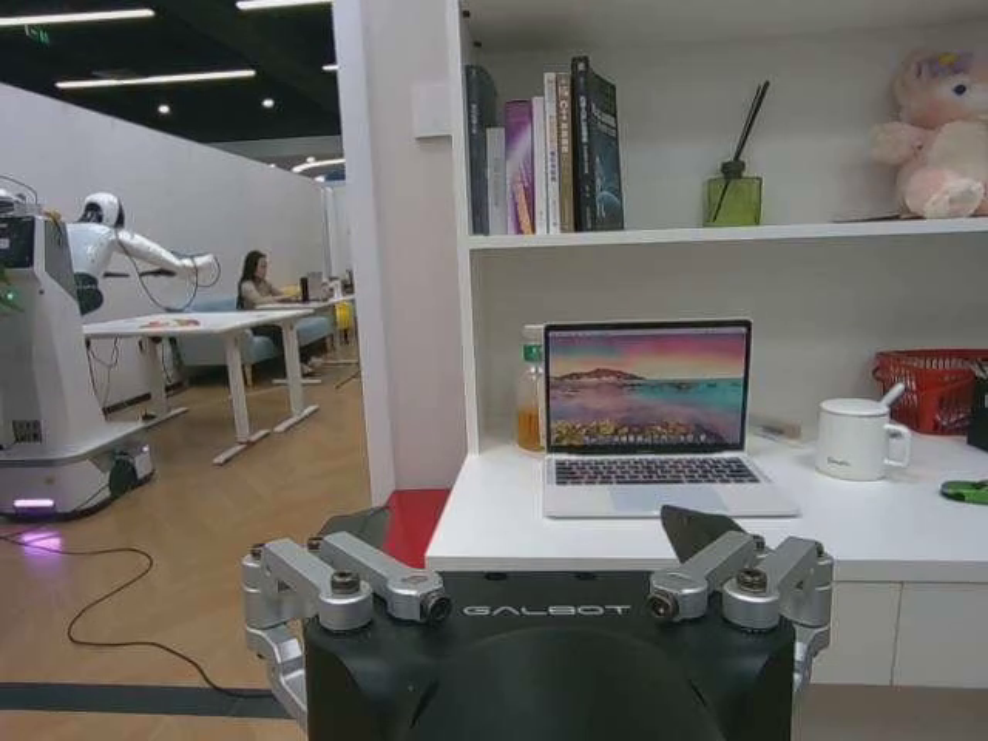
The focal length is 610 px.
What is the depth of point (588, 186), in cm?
15.9
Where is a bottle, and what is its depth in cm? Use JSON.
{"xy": [735, 192], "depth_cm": 18.1}
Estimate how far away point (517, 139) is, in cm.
16.1
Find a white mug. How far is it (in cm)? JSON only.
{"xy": [856, 428], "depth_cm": 14.2}
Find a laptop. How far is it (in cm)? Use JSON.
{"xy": [646, 397], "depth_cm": 16.4}
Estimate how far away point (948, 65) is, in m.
0.17
